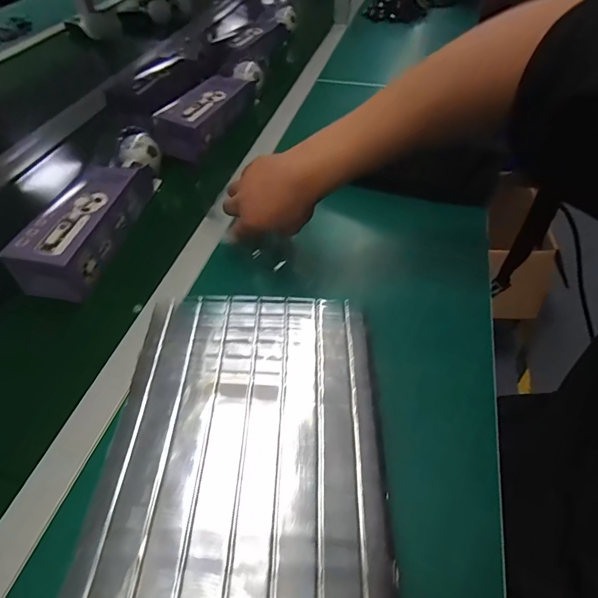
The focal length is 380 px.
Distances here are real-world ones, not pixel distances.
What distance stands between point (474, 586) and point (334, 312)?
0.749 feet

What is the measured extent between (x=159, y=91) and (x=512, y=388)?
1158 millimetres

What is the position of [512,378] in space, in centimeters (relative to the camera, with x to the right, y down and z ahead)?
(63.4, 23.9, 113.0)

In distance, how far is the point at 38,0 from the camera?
1137 mm

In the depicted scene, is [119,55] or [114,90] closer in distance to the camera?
[114,90]

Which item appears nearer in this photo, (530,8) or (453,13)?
(530,8)

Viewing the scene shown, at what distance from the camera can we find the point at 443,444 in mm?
328

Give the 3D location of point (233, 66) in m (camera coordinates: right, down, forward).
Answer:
(-0.131, -0.456, 0.782)

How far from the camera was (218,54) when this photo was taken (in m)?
0.811

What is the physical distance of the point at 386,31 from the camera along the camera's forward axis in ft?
3.545

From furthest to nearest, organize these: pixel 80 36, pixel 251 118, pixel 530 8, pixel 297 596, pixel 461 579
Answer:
pixel 80 36
pixel 251 118
pixel 530 8
pixel 461 579
pixel 297 596

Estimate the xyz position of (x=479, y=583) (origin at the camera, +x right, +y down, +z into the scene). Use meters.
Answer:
(0.133, 0.209, 0.268)

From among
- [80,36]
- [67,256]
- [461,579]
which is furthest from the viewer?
[80,36]

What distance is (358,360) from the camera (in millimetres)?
288

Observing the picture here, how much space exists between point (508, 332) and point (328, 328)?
1016mm

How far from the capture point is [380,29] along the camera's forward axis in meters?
1.077

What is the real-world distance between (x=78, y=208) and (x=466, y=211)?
501 mm

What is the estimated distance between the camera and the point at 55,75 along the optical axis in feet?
3.346

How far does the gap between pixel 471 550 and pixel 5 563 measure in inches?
15.46

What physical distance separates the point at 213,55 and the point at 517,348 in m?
1.090

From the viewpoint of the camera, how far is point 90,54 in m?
1.040

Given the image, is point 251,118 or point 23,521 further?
point 251,118

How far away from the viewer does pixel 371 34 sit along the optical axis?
108.5 cm
